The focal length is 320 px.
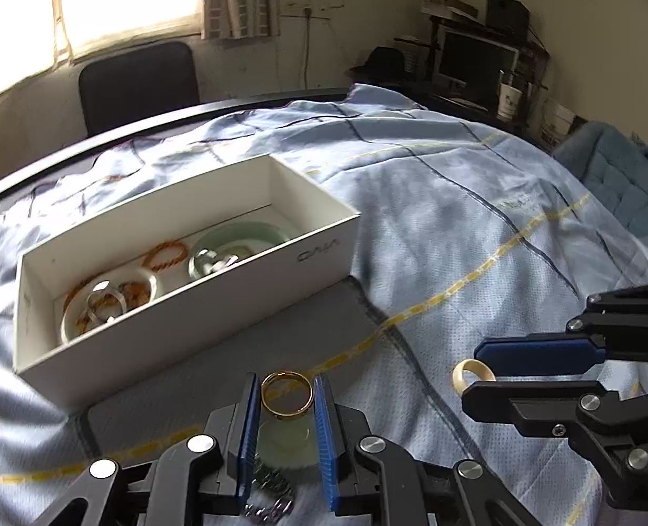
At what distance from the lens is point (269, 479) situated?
109 mm

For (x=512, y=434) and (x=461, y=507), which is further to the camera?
(x=512, y=434)

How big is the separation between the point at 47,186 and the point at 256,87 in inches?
44.03

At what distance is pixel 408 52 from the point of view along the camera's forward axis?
139.9cm

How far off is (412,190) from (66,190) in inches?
14.92

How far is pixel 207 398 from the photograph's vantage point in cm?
13.2

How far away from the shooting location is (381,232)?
23.3 cm

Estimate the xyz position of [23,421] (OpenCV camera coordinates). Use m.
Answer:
(-0.158, 0.079, 0.098)

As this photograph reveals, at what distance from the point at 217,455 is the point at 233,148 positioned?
13.81 inches

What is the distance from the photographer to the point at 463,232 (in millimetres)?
245

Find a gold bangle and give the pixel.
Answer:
(286, 395)

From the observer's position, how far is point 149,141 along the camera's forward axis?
0.379 m

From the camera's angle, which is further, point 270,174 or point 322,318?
point 270,174

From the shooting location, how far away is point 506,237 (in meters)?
0.236

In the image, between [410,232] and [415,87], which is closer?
[410,232]

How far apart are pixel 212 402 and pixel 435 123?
1.434ft

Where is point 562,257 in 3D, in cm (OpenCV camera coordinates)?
(21.5, -1.3, 23.1)

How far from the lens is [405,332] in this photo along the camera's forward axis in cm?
17.0
